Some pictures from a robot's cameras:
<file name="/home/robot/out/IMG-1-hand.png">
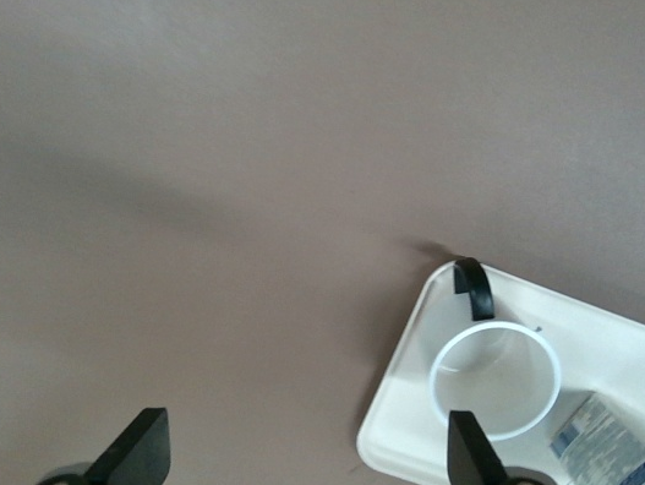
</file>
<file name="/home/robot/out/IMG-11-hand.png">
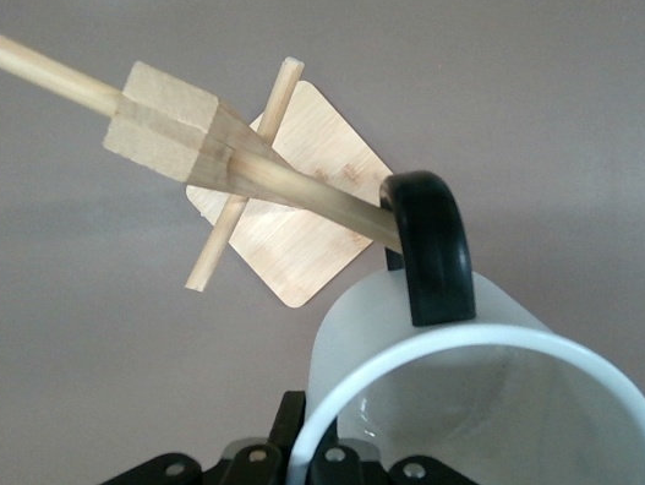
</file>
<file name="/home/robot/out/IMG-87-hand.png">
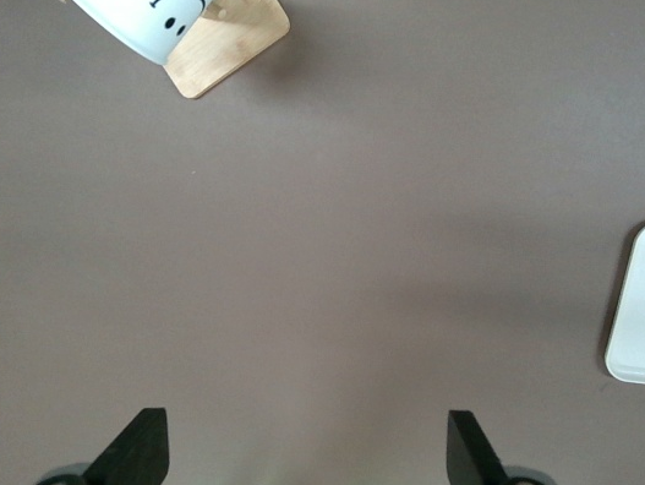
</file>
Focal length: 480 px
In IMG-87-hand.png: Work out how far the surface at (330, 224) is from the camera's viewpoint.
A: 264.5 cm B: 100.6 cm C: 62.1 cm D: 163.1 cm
C
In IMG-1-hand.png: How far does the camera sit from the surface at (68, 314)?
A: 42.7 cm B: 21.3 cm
A
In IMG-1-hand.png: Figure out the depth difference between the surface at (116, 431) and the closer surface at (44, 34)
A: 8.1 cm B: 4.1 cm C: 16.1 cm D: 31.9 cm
A
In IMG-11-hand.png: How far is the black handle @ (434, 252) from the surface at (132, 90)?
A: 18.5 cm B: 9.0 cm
B
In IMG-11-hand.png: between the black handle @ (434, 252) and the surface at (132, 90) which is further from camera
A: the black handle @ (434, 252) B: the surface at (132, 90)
B
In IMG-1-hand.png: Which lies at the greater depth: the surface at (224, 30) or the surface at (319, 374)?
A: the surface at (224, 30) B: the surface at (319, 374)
B
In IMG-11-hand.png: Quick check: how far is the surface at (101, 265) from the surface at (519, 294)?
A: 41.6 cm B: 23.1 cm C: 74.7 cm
A
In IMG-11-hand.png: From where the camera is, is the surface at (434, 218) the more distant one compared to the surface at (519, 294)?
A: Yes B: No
B
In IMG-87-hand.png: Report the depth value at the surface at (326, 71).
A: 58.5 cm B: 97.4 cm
A
